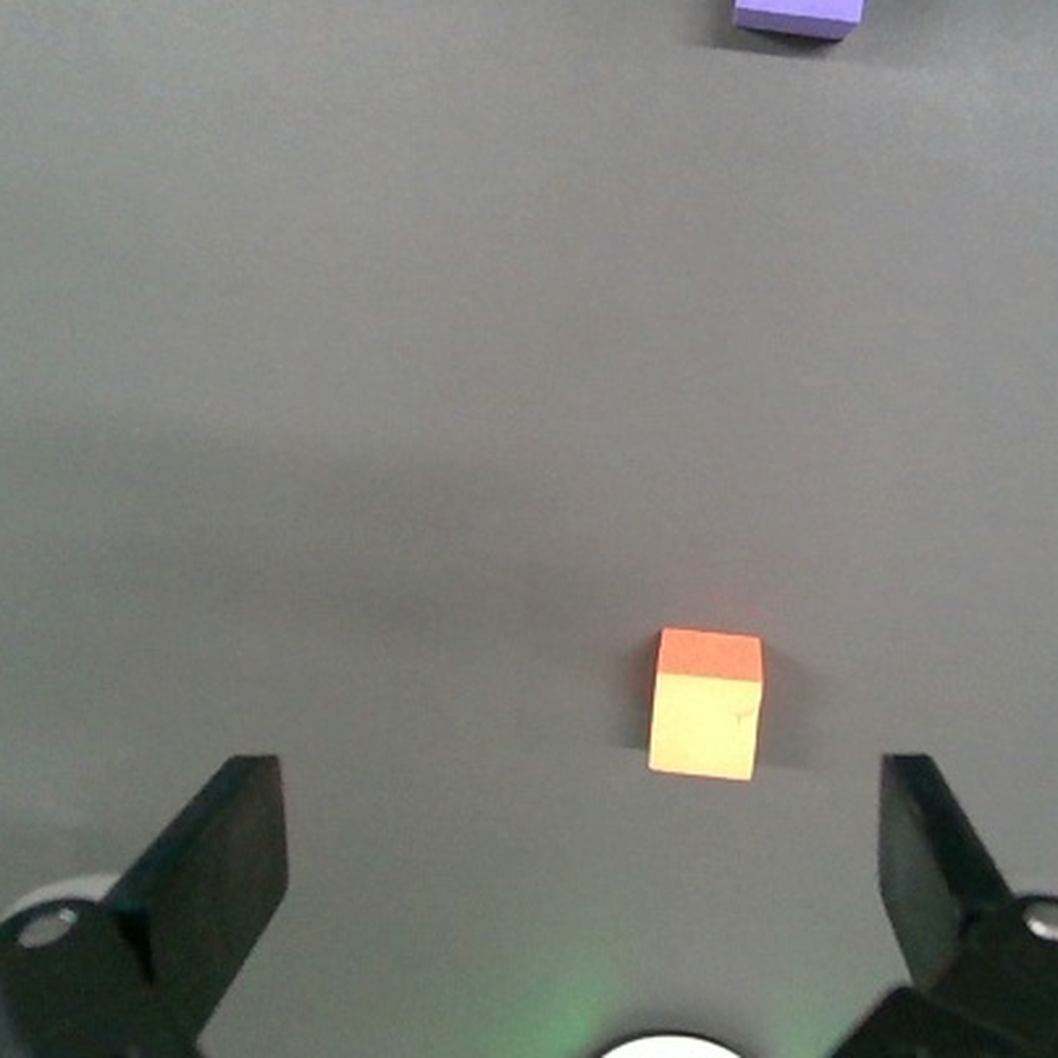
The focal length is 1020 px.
Q1. Is the orange block at pixel column 707, row 704 more than 30 mm in width?
A1. Yes

Q2. Right or left? Which way must the orange block at pixel column 707, row 704 be moved for it to appear horizontally centred in the photo?
A2. Left

